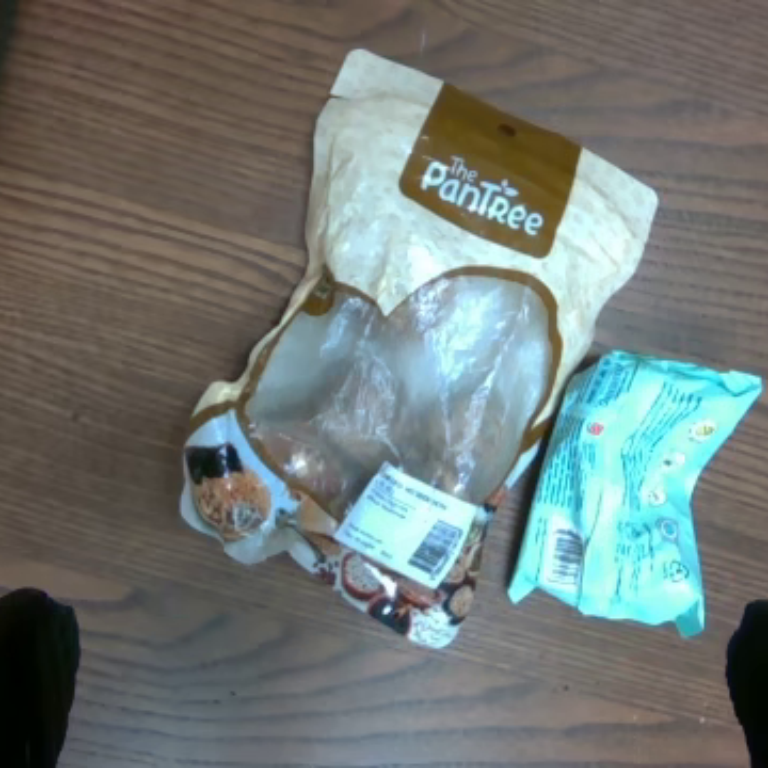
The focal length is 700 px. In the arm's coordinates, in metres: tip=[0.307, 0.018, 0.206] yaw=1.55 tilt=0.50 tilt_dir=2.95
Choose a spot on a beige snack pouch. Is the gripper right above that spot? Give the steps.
Beige snack pouch: pixel (359, 449)
Where the gripper would land: (351, 486)
Offset right in the image ≈ 0.004 m
Offset up in the image ≈ 0.015 m
Image right, in the arm's axes = (cos(yaw), sin(yaw)) = (cos(1.55), sin(1.55)) = (0.021, 1.000)
Image up, in the arm's axes = (-sin(yaw), cos(yaw)) = (-1.000, 0.021)
Move = offset right × image right + offset up × image up = 0.004 × (0.021, 1.000) + 0.015 × (-1.000, 0.021) = (-0.015, 0.004) m
Target = tip + move = (0.307, 0.018) + (-0.015, 0.004) = (0.292, 0.022) m
Length of the move = √((-0.015)² + 0.004²) = 0.016 m
Lined up (within 0.02 m)? 0.016 < 0.02, so yes
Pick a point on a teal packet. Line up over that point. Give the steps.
Teal packet: pixel (653, 412)
Where the gripper would land: (351, 486)
Offset right in the image ≈ 0.124 m
Offset up in the image ≈ 0.032 m
Image right, in the arm's axes = (cos(yaw), sin(yaw)) = (cos(1.55), sin(1.55)) = (0.021, 1.000)
Image up, in the arm's axes = (-sin(yaw), cos(yaw)) = (-1.000, 0.021)
Move = offset right × image right + offset up × image up = 0.124 × (0.021, 1.000) + 0.032 × (-1.000, 0.021) = (-0.029, 0.125) m
Target = tip + move = (0.307, 0.018) + (-0.029, 0.125) = (0.278, 0.143) m
Length of the move = √((-0.029)² + 0.125²) = 0.128 m
Lined up before moving (within 0.02 m)? 0.128 ≥ 0.02, so no
